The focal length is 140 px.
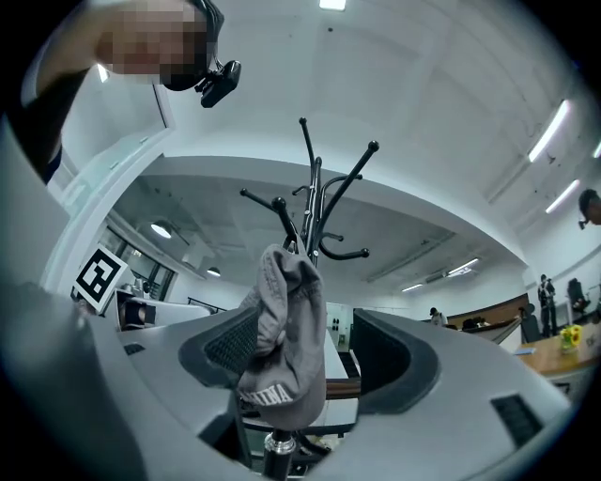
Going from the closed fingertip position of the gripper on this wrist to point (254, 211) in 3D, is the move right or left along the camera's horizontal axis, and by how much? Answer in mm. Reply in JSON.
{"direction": "left", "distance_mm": 1056}

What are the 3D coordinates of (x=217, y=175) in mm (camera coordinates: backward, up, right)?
(-1052, 558, -719)

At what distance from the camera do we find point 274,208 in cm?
20.8

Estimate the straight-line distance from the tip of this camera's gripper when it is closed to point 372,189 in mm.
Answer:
1145

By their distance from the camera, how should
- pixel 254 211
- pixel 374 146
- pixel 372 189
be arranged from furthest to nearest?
pixel 254 211 → pixel 372 189 → pixel 374 146

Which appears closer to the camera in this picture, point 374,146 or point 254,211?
point 374,146

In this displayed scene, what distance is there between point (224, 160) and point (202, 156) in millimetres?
215

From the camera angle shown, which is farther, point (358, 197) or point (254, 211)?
point (254, 211)

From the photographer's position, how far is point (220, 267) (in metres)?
5.369

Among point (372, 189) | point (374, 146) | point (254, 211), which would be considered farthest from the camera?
point (254, 211)

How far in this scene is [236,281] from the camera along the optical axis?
218.22 inches

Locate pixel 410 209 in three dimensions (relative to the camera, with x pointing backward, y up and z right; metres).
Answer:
(-1.075, 0.272, 0.984)

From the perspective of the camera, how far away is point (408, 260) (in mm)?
3985

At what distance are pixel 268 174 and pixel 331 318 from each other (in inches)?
280.80

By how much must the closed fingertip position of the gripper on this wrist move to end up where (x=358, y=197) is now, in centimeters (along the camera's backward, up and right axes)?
(-98.0, 40.0, 47.2)

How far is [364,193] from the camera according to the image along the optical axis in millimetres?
1040

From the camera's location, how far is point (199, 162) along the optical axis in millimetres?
946

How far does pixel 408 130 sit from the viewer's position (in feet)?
4.808

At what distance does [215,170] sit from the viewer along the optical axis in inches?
39.90

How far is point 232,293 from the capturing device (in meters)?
5.378

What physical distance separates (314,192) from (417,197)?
3.720 ft

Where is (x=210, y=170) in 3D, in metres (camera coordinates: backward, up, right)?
(-1.013, 0.591, -0.766)

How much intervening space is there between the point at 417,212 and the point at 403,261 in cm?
400.0

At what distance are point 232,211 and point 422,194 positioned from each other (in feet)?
11.605

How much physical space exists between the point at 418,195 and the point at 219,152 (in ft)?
5.498
